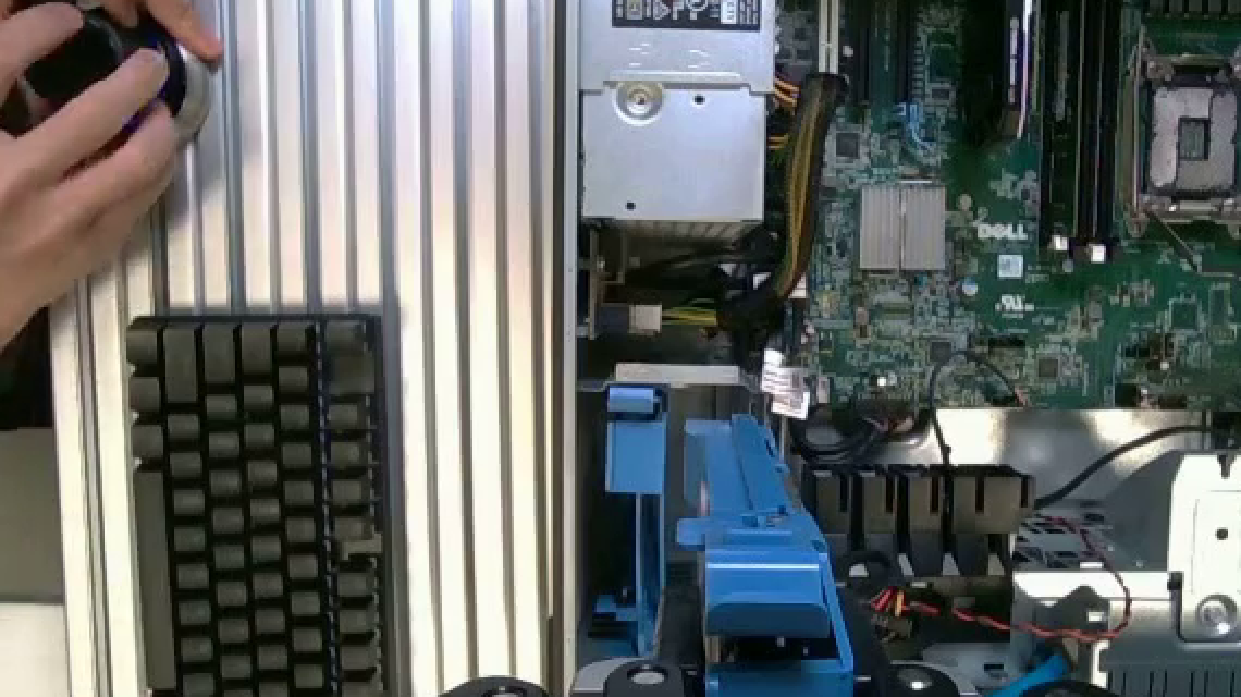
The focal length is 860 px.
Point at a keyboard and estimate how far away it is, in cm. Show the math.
Pixel: (257, 430)
Opposite edges: (141, 582), (385, 571)
Apparent size = sqrt((385 - 141)^2 + (582 - 571)^2) = 244 px
Actual size: about 12.0 cm
Distance = focal length * actual size / apparent size = 860 * 12.0 / 244 = 42.3 cm
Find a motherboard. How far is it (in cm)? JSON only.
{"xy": [1091, 188], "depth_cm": 43.9}
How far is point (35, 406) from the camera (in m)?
0.475
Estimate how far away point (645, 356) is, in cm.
37.0
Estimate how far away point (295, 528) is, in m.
0.429
